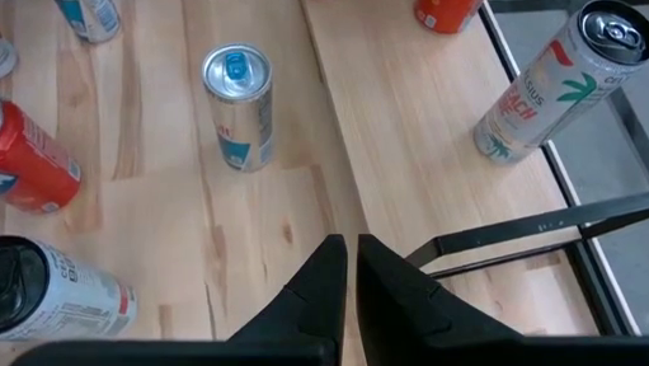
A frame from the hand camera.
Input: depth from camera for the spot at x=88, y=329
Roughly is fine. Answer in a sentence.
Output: The camera sees the spot at x=88, y=329 at a depth of 281 mm.
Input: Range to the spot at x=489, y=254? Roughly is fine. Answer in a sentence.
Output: In camera coordinates, the spot at x=489, y=254 has a depth of 368 mm.
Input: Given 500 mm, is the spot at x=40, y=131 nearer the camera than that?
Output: yes
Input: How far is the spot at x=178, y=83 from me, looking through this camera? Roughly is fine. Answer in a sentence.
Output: Judging by eye, the spot at x=178, y=83 is 451 mm from the camera.
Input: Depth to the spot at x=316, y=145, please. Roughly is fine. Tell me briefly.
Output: The spot at x=316, y=145 is at a depth of 441 mm.
